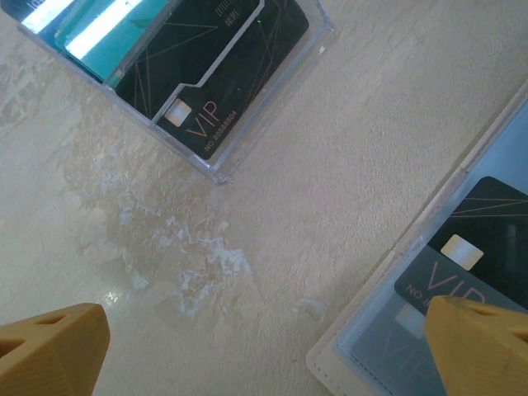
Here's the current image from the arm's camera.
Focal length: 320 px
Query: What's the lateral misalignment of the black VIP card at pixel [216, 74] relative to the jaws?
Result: left: 2.2 centimetres
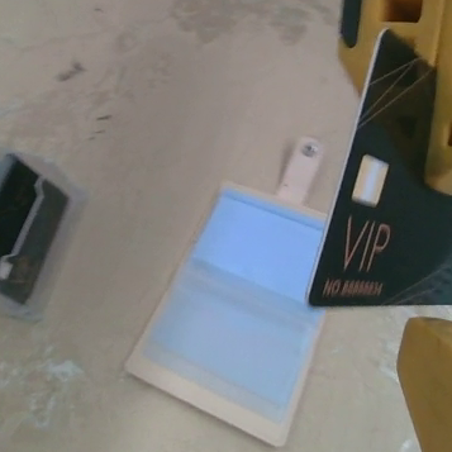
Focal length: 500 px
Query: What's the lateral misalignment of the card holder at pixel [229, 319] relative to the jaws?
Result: right: 2.7 centimetres
